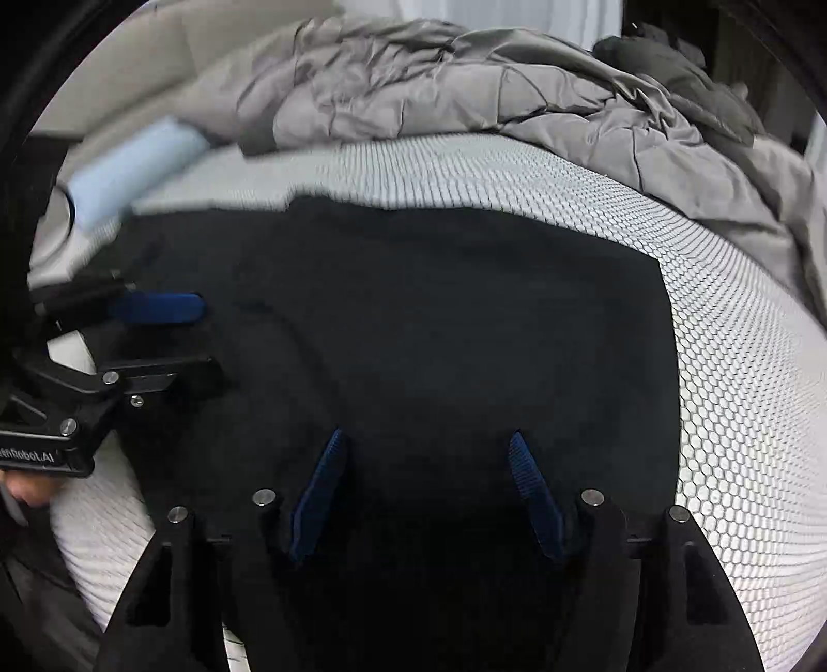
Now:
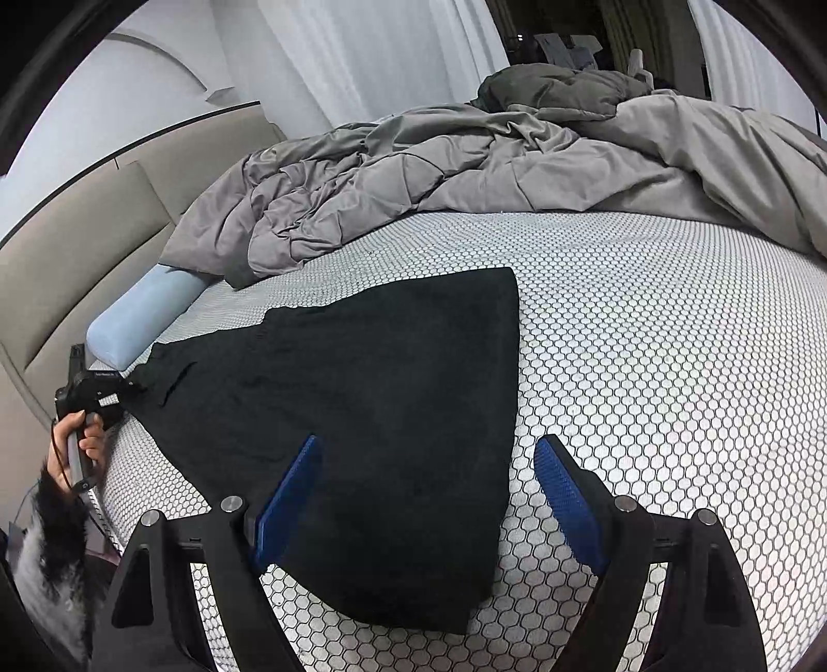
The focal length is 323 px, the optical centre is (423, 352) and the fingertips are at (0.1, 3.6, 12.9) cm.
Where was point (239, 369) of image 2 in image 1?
[238, 278]
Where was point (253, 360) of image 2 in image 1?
[258, 268]
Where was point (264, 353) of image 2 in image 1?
[275, 264]
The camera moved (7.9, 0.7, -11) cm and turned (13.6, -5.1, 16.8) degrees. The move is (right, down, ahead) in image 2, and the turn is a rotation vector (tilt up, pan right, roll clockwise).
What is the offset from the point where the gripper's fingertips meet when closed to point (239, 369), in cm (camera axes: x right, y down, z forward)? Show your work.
In image 1: (238, 278)
Lens distortion: too large to triangulate
Estimated depth ≈ 29.7 cm
Right of the camera ≈ -19.2 cm
Down from the camera ≈ 1.8 cm
Offset = (right, down, depth) - fingertips = (-19.2, 1.8, 29.7) - (0.1, 3.6, 12.9) = (-19.3, -1.8, 16.8) cm
Would closing now pinch that exact spot? no
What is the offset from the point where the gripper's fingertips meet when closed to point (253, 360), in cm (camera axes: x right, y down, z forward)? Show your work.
In image 1: (258, 268)
Lens distortion: too large to triangulate
Estimated depth ≈ 29.7 cm
Right of the camera ≈ -17.4 cm
Down from the camera ≈ 0.8 cm
Offset = (right, down, depth) - fingertips = (-17.4, 0.8, 29.7) - (0.1, 3.6, 12.9) = (-17.5, -2.8, 16.8) cm
Would closing now pinch that exact spot? no
